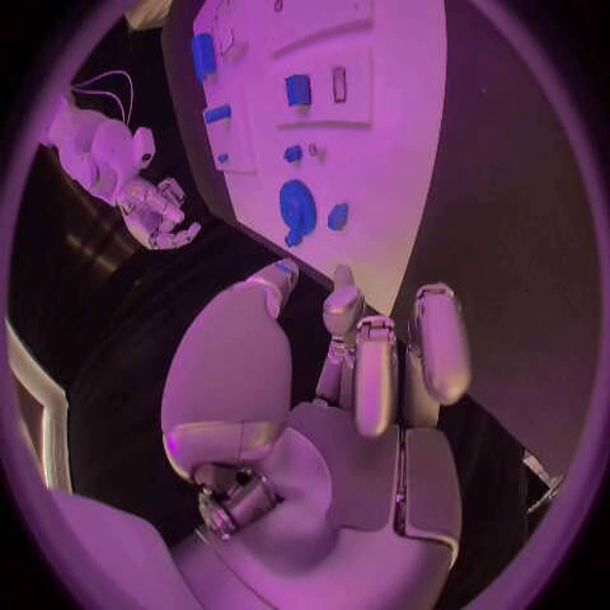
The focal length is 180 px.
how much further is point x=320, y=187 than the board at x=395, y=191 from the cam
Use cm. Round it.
Roughly 5 cm farther from the camera.
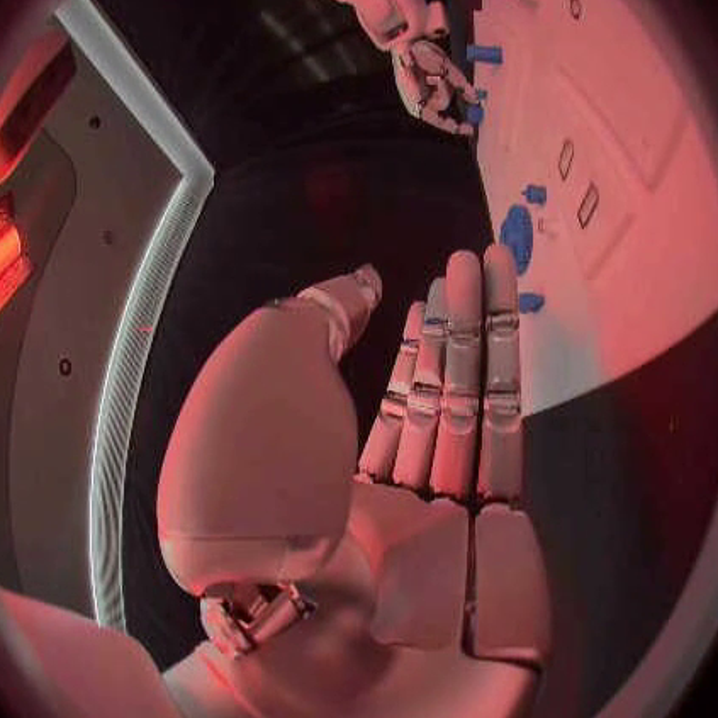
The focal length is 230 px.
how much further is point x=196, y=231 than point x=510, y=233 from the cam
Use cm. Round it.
Roughly 93 cm farther from the camera.
